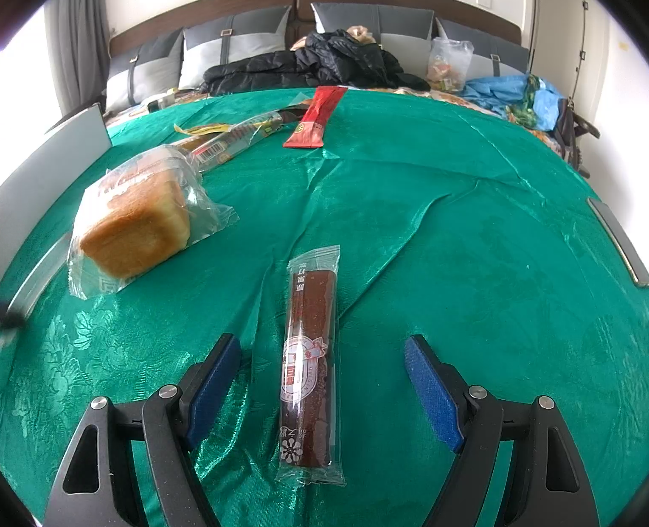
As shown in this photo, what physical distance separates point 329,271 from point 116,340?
13.5 centimetres

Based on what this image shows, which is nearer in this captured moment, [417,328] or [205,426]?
[205,426]

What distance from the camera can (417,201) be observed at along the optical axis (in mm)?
195

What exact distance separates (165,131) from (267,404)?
448 mm

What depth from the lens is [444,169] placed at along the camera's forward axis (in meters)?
0.233

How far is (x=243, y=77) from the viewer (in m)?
0.756

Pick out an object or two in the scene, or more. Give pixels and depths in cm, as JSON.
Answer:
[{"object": "brown bar", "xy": [308, 363], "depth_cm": 10.0}, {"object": "bread loaf", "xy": [136, 227], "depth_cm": 12.6}]

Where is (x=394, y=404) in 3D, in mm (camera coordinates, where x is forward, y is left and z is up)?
(102, -32, -63)

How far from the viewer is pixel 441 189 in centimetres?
20.8

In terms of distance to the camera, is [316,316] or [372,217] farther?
[372,217]

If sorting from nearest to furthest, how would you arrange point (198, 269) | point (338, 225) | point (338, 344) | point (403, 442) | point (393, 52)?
point (403, 442)
point (338, 344)
point (198, 269)
point (338, 225)
point (393, 52)

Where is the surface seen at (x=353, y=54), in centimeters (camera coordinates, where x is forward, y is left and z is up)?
(67.3, -10.1, 70.5)

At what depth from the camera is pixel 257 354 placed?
0.118m

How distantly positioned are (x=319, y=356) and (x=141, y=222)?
0.125 m

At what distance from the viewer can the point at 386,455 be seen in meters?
0.087

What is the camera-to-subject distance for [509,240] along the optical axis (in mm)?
170

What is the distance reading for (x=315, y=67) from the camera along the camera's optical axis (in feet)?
2.533

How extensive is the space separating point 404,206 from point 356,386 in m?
0.137
